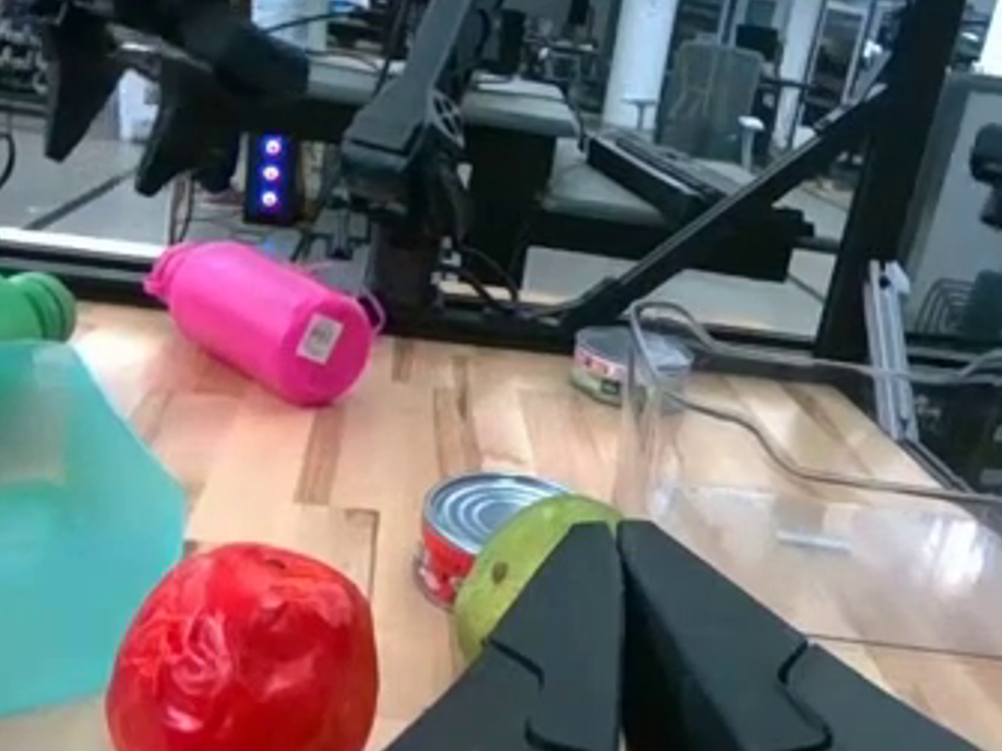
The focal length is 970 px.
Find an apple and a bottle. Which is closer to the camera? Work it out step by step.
Apple: pixel (243, 683), depth ≈ 26.9 cm
Bottle: pixel (252, 306), depth ≈ 58.5 cm
Depths: 26.9 < 58.5
Answer: apple
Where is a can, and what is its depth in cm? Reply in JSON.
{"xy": [471, 504], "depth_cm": 44.2}
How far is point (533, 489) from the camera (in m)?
0.457
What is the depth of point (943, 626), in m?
0.448
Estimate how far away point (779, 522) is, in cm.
43.1
